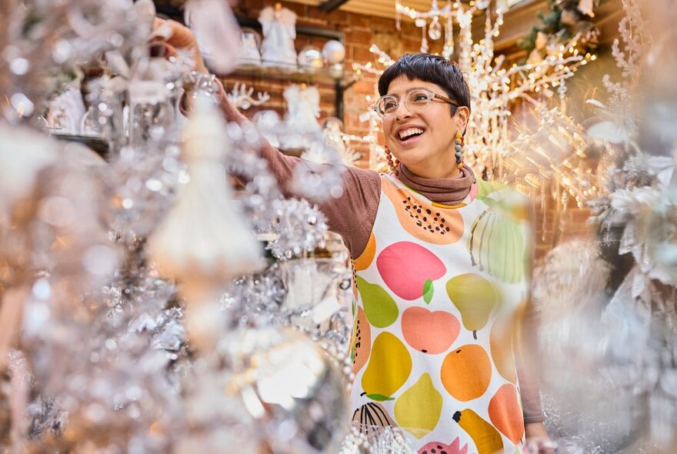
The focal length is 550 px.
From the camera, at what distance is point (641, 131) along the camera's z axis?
1.37ft

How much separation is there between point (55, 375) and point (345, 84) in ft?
8.91

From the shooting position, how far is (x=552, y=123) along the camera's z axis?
637mm

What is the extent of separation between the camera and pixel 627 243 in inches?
17.3

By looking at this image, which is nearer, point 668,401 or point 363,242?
point 668,401

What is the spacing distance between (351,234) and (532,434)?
1.41 feet

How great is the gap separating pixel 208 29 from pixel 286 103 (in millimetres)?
2470

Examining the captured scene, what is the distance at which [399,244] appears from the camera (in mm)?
913

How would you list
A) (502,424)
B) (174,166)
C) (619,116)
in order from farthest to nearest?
(502,424) → (619,116) → (174,166)

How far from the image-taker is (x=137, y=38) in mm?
352

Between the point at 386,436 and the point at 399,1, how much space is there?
2.61 metres

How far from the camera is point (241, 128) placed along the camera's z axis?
1.36 feet

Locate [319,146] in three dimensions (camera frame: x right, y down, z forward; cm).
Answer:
(-2, -7, 47)

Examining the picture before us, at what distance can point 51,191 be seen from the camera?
0.28 m

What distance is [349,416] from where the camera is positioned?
0.46 m

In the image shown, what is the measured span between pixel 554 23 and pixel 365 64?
3.29 feet

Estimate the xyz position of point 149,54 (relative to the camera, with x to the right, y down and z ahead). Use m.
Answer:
(-0.14, -0.13, 0.42)

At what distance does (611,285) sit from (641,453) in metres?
0.13

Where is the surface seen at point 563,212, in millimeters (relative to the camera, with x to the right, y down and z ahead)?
(227, -14, 549)

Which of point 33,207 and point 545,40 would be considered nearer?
point 33,207

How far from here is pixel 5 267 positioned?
31cm

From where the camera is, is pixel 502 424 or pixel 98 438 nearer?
pixel 98 438

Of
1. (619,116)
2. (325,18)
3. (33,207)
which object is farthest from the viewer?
(325,18)
